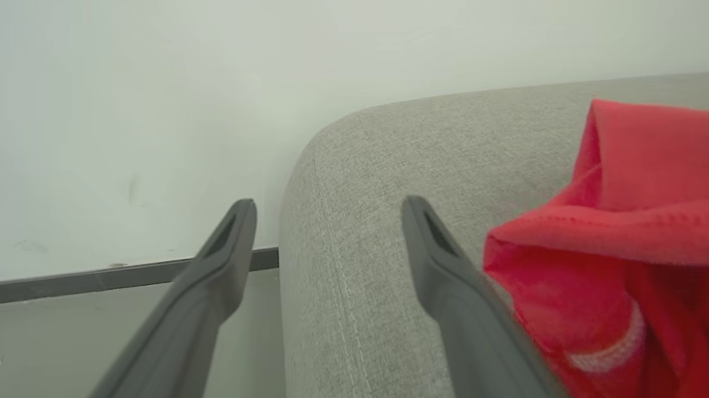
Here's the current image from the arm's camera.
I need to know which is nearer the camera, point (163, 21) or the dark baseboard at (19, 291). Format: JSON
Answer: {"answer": "point (163, 21)"}
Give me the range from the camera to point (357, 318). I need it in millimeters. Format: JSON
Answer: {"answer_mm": 170}
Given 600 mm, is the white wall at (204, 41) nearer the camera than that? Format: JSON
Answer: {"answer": true}
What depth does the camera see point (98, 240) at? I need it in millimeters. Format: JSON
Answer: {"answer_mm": 485}
